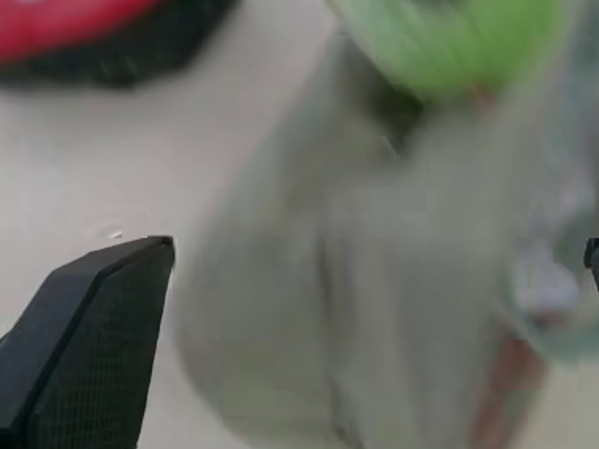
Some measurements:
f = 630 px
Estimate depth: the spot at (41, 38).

37.1 cm.

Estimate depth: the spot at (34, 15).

37.3 cm.

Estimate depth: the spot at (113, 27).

37.0 cm.

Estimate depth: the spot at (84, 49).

37.5 cm.

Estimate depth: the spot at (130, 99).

41.6 cm.

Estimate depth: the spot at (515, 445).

23.4 cm.

